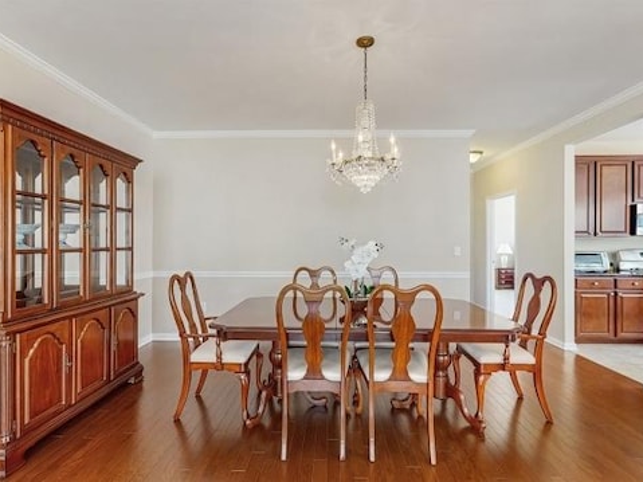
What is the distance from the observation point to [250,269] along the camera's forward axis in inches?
211

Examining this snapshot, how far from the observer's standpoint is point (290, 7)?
252 centimetres

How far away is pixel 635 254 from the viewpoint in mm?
5633

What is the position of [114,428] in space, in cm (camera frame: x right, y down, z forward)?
(-138, 125, 293)

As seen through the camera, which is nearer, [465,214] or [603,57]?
[603,57]

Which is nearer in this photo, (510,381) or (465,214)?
(510,381)

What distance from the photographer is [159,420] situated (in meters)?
3.05

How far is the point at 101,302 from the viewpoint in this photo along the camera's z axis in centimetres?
331

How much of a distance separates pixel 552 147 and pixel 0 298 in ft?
18.2

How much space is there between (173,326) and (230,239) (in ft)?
4.29

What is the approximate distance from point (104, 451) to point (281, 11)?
2807mm

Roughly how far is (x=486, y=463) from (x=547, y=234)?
3.69m

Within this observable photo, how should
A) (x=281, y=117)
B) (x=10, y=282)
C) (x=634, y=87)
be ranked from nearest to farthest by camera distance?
1. (x=10, y=282)
2. (x=634, y=87)
3. (x=281, y=117)

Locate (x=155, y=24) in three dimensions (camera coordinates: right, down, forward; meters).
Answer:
(-1.03, -1.34, 2.72)

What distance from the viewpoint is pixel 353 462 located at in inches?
96.6

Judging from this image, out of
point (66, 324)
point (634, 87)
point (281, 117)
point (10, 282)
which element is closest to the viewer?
point (10, 282)

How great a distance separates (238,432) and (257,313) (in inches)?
31.0

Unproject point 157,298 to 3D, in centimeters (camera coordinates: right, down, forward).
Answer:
(-202, 71, 543)

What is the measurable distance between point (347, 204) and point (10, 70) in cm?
345

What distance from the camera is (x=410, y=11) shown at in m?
2.55

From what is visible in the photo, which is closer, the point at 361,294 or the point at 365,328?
the point at 365,328

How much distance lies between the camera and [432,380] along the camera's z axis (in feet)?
8.29

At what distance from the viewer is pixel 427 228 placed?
5.35 metres
